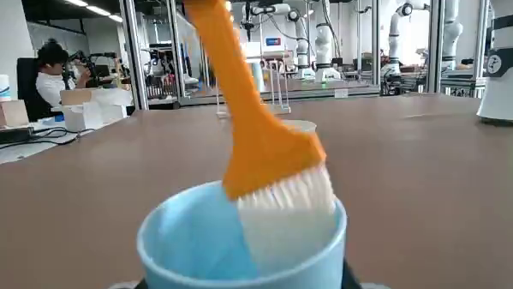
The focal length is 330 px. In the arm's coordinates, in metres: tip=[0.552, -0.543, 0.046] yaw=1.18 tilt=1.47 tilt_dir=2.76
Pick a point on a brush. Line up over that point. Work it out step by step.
Brush: pixel (261, 111)
Going straight down, the gripper lands at: (257, 258)
Error right in the picture: about 0.010 m
Error up in the picture: about -0.033 m, ignoring height (the point only appears above the landing spot because of the viewpoint)
Picture right, in the arm's axes = (cos(yaw), sin(yaw)) = (cos(1.18), sin(1.18)) = (0.381, 0.925)
Picture up, in the arm's axes = (-sin(yaw), cos(yaw)) = (-0.925, 0.381)
Move = error right * picture right + error up * picture up = 0.010 * (0.381, 0.925) + (-0.033) * (-0.925, 0.381) = (0.034, -0.003) m
Target = tip + move = (0.552, -0.543) + (0.034, -0.003) = (0.586, -0.546) m
Distance to move = sqrt(0.034^2 + (-0.003)^2) = 0.034 m
Lined up to begin with (within 0.02 m)? 0.034 >= 0.02, so no
